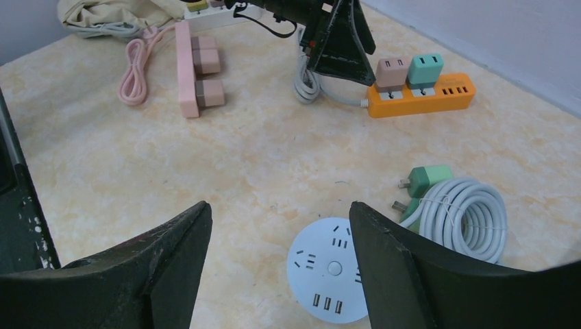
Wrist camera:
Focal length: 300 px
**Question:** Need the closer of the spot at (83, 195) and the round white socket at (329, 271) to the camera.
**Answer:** The round white socket at (329, 271) is nearer.

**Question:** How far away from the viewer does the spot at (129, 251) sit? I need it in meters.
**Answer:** Maybe 0.084 meters.

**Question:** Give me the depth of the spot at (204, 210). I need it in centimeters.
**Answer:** 13.4 centimeters, roughly.

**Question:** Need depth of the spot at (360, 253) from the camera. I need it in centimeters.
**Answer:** It's 12.9 centimeters away.

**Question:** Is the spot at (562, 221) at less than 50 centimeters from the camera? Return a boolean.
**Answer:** True

